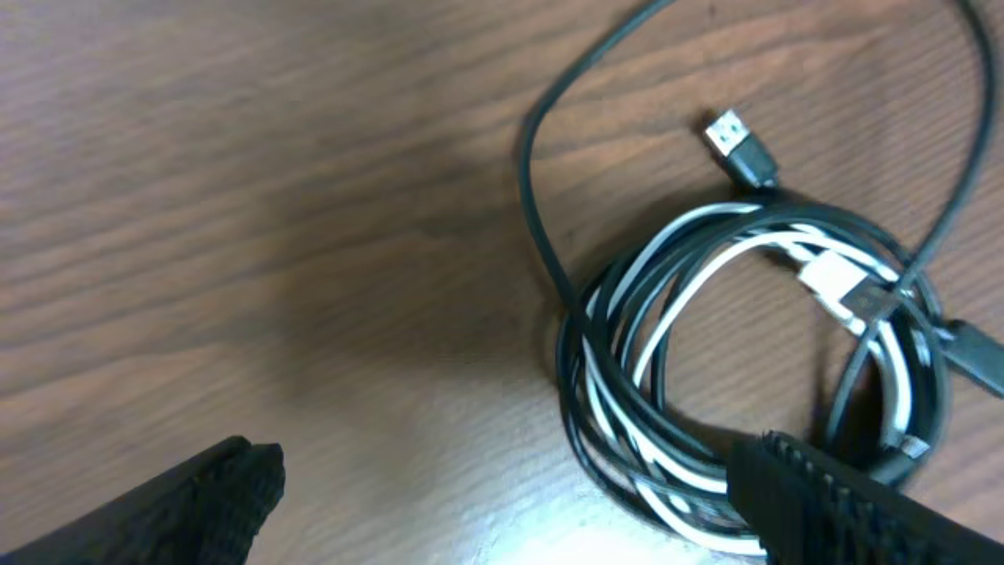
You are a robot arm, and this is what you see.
Measure the black USB plug at pixel x=741, y=151 for me, longest side. A rough figure will do.
32 mm
How broad is the black USB plug at pixel x=741, y=151? A rough figure will do.
16 mm
What's the distance to the black USB plug at pixel x=741, y=151 from the camera position? A rough figure will do.
186 mm
